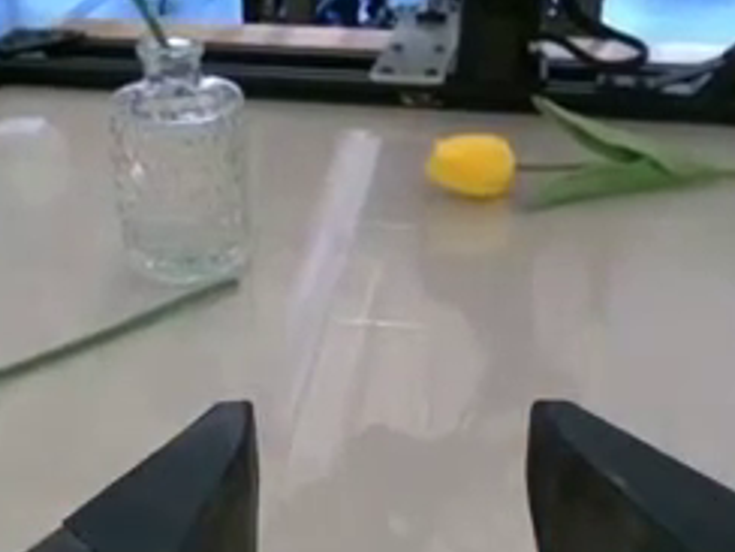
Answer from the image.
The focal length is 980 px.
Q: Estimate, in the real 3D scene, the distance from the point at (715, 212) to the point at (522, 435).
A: Approx. 239 millimetres.
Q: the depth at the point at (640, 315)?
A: Approx. 455 millimetres.
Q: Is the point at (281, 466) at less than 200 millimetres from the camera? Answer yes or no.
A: No.
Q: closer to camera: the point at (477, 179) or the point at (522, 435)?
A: The point at (522, 435).
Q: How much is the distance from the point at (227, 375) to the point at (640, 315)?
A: Approx. 191 millimetres.
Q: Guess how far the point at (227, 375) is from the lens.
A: Approx. 406 millimetres.
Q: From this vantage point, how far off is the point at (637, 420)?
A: Approx. 387 millimetres.
